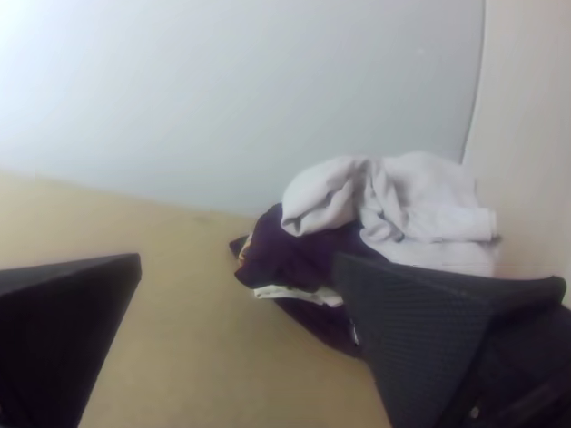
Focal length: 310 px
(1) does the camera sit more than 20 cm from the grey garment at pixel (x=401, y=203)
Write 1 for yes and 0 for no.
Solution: 1
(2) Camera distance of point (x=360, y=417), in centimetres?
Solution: Around 22.5 cm
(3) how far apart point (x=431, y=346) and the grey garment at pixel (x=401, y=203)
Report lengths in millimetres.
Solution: Around 253 mm
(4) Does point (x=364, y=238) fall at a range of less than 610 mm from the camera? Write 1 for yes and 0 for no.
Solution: 1
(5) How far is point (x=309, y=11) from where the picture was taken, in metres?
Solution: Around 0.541 m
